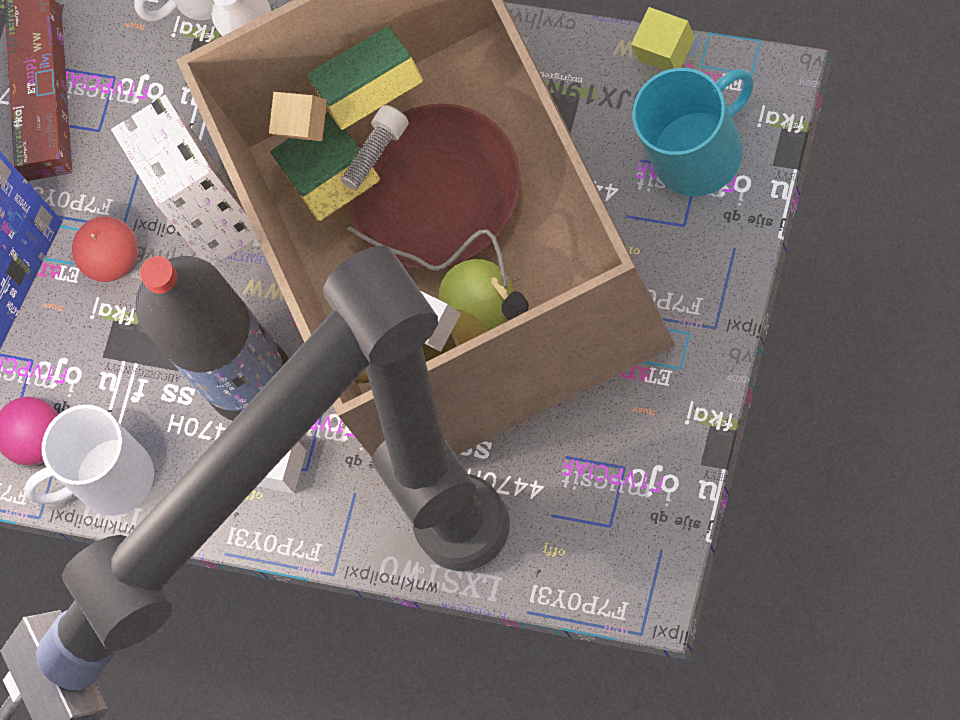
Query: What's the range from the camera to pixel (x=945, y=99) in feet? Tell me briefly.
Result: Its depth is about 14.9 feet.
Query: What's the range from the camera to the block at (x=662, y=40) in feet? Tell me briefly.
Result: Its depth is about 12.4 feet.
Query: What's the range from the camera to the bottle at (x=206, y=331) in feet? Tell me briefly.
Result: Its depth is about 11.7 feet.
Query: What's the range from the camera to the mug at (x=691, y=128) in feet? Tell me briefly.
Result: Its depth is about 12.4 feet.
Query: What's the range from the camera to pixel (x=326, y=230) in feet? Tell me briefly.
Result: Its depth is about 12.6 feet.
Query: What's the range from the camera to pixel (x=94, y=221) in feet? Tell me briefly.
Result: Its depth is about 12.6 feet.
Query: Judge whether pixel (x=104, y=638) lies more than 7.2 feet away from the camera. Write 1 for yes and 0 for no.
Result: 1
